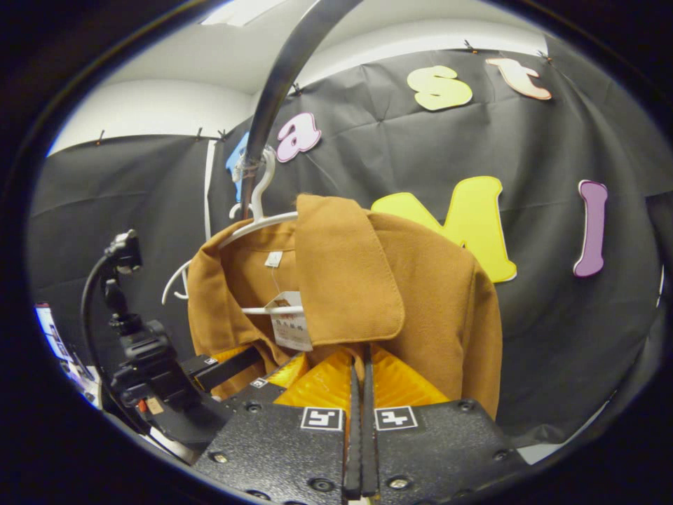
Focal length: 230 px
The Euclidean distance from the surface at (x=376, y=170) to the surface at (x=321, y=250) measures 0.557 meters.
The surface at (x=376, y=170) appears at a camera distance of 0.616 meters.
Measured from the camera, the farther of the surface at (x=235, y=240) and the surface at (x=260, y=100) is the surface at (x=235, y=240).
Of the two, the surface at (x=261, y=391) and the surface at (x=388, y=327), the one nearest the camera is the surface at (x=261, y=391).
A straight line from the surface at (x=260, y=100) to the surface at (x=261, y=391) would be 0.186 meters long.
From the look of it, the surface at (x=199, y=377) is 0.128 meters from the camera.
A straight line from the surface at (x=199, y=377) to the surface at (x=235, y=240) would be 0.164 meters long.
Measured from the camera, the surface at (x=321, y=250) is 0.147 meters away.
